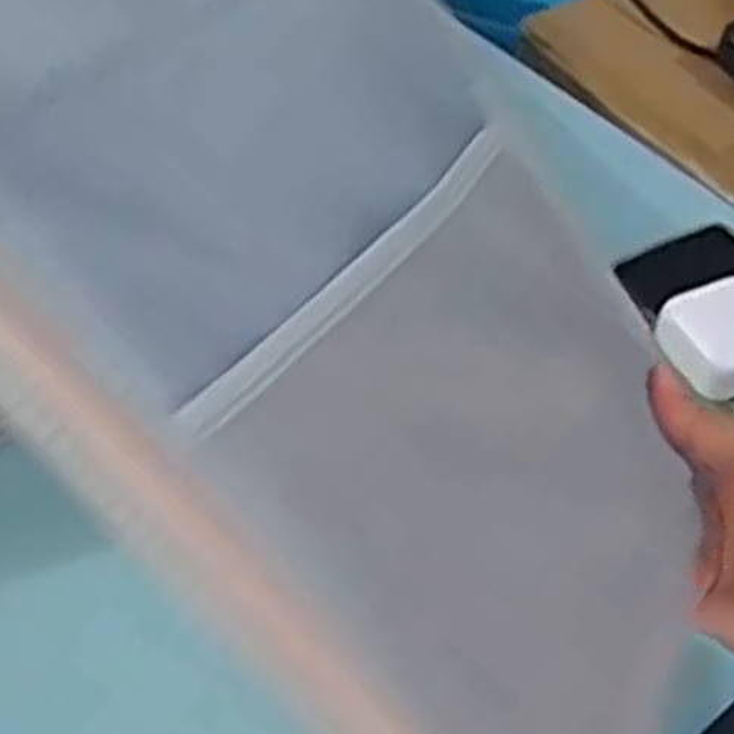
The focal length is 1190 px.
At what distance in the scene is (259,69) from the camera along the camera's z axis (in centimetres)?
35.0

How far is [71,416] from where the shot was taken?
273 mm

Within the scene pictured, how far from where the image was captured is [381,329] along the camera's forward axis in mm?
342

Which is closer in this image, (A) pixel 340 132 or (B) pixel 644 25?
(A) pixel 340 132

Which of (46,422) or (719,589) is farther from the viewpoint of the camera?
(719,589)

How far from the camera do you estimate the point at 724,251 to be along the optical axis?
62.9cm

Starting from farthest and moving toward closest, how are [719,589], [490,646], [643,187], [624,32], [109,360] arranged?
[624,32] → [643,187] → [719,589] → [490,646] → [109,360]

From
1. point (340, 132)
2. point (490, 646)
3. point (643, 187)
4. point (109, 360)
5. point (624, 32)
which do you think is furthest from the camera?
point (624, 32)

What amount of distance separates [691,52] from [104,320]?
2.149 feet

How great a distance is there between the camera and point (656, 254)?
2.085ft

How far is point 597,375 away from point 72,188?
0.674 ft

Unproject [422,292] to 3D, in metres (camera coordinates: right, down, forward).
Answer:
(0.017, -0.023, 0.371)

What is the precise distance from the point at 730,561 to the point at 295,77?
0.757 ft

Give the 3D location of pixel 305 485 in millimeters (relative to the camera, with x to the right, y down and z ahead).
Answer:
(-16, 30, 302)

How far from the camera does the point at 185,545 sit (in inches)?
11.03

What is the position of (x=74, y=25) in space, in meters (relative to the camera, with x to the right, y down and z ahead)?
(-0.074, -0.086, 0.305)

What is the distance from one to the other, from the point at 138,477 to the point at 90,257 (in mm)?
52

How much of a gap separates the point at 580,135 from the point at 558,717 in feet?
1.501

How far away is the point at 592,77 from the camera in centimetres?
80.7

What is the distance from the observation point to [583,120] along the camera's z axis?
71.9cm

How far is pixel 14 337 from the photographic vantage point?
26.9cm

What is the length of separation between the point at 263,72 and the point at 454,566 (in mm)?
153

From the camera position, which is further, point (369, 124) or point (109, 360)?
point (369, 124)
